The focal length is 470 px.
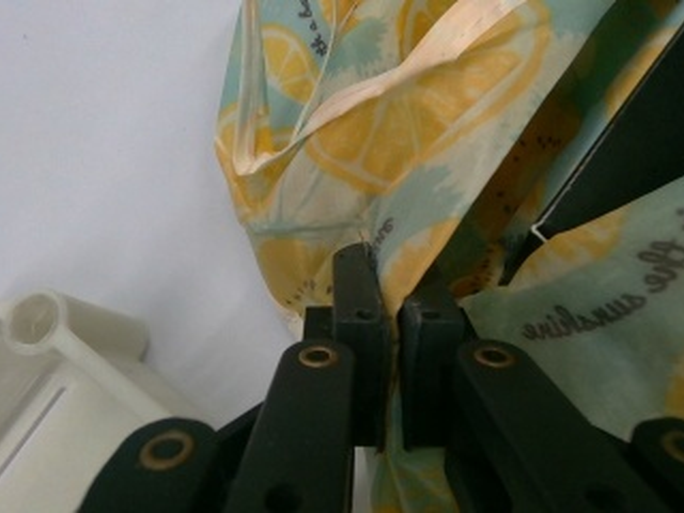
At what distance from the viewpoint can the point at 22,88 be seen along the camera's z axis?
0.185m

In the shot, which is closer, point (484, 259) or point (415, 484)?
point (415, 484)

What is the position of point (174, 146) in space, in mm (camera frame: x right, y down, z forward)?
(-60, -39, 164)

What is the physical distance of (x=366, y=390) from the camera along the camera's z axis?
0.080 metres

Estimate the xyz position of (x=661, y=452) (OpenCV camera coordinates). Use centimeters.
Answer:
(3.8, 2.3, 5.5)

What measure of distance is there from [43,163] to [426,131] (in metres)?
0.151

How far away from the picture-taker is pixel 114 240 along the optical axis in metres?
0.156

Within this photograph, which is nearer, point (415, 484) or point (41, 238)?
point (415, 484)

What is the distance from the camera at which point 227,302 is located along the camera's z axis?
0.142m

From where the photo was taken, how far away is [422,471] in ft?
0.263

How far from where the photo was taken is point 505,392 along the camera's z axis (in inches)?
2.49

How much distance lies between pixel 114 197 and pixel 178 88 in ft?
0.154

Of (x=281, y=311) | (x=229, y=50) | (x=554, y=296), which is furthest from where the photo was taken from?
(x=229, y=50)

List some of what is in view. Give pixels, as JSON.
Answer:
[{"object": "tray", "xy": [39, 353]}, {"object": "bag", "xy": [392, 118]}]

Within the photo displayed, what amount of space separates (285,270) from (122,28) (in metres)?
0.142

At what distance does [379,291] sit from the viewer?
0.088m

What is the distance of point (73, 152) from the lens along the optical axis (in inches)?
6.70
